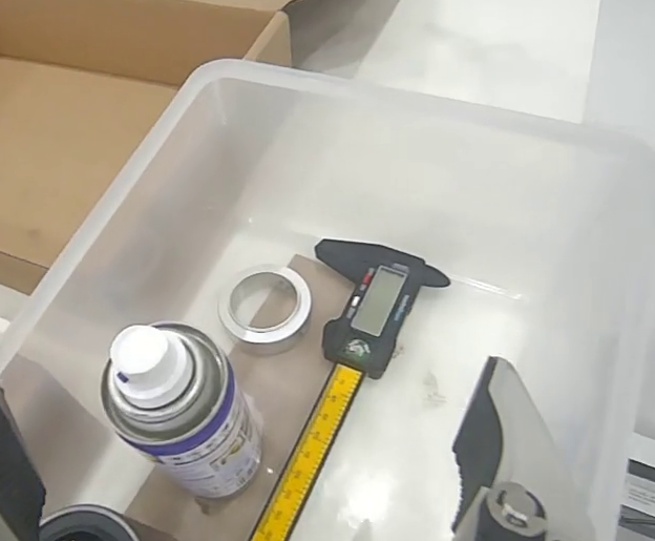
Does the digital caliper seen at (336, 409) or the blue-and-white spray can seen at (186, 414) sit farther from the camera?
The digital caliper
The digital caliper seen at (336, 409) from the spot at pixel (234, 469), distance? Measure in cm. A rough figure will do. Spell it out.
Six centimetres
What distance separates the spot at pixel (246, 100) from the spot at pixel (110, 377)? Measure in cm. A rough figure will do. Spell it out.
Sixteen centimetres
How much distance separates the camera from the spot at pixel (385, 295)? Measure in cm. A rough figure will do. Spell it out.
Twenty-six centimetres
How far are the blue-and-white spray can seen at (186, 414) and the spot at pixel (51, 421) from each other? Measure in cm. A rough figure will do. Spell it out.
Eight centimetres
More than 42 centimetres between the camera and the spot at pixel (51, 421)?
No
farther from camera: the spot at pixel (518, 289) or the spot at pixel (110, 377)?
The spot at pixel (518, 289)
